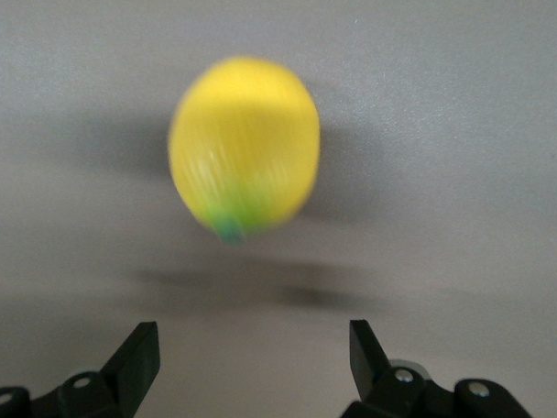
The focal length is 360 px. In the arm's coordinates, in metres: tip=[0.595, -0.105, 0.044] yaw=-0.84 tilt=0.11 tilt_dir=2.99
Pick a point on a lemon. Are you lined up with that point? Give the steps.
Lemon: pixel (245, 146)
Spot straight below the gripper: (265, 288)
Gap right in the picture ≈ -0.001 m
Gap up in the picture ≈ 0.084 m
Picture right, in the arm's axes = (cos(yaw), sin(yaw)) = (cos(-0.84), sin(-0.84)) = (0.667, -0.745)
Picture up, in the arm's axes = (-sin(yaw), cos(yaw)) = (0.745, 0.667)
Move = gap right × picture right + gap up × picture up = -0.001 × (0.667, -0.745) + 0.084 × (0.745, 0.667) = (0.062, 0.057) m
New position = tip + move = (0.595, -0.105) + (0.062, 0.057) = (0.657, -0.048) m
Distance to move = √(0.062² + 0.057²) = 0.084 m
Lined up (within 0.02 m)? 0.084 ≥ 0.02, so no
